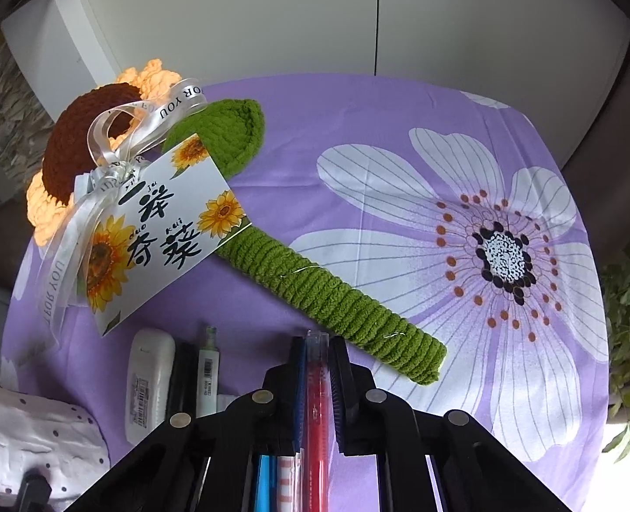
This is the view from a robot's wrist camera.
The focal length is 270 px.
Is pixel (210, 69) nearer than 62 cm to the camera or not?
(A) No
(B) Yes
B
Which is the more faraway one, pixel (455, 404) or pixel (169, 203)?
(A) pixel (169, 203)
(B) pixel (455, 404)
A
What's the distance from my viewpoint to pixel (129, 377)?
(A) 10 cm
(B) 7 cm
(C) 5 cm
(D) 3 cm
A
